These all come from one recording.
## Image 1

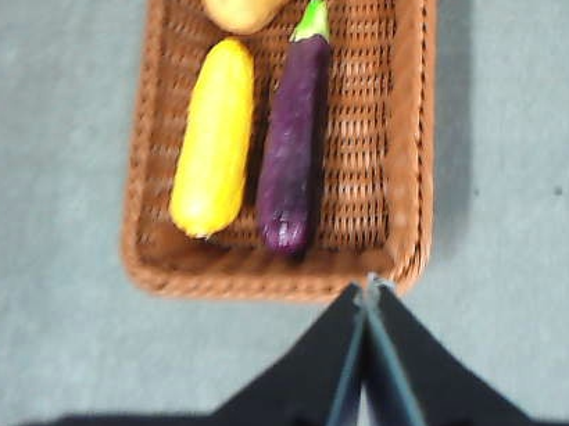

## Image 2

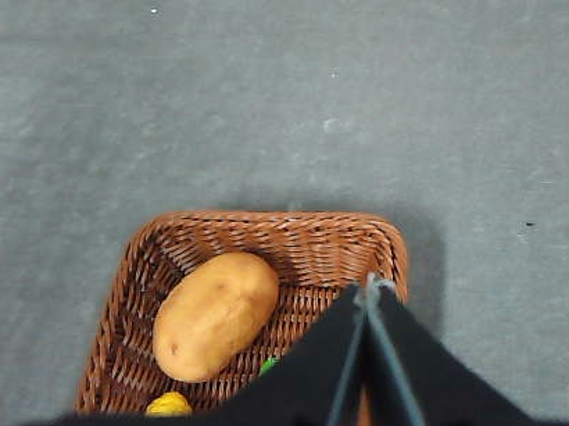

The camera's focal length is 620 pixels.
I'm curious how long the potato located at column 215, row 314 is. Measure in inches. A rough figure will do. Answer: 4 in
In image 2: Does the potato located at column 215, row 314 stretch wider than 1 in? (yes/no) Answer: yes
